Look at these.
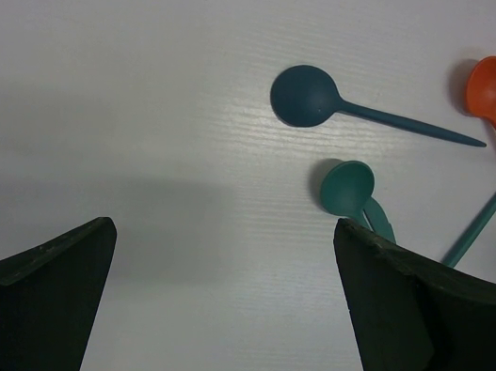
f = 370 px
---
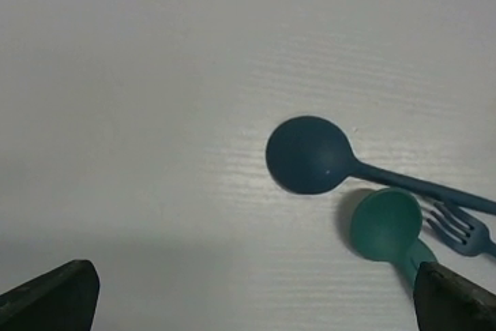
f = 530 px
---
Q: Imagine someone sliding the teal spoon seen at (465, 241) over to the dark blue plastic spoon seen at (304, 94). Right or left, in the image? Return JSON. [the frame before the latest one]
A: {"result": "left"}
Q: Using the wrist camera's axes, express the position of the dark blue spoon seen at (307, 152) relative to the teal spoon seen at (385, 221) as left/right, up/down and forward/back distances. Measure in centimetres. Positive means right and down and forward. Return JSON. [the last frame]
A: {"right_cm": -4.2, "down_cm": -3.6, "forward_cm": -0.9}
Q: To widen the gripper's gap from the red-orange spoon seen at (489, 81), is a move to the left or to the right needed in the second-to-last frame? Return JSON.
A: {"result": "left"}
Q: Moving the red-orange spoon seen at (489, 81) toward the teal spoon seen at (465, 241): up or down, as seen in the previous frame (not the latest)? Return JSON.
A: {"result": "down"}
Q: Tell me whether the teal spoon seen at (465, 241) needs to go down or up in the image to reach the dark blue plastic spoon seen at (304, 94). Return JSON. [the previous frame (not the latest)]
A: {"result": "up"}
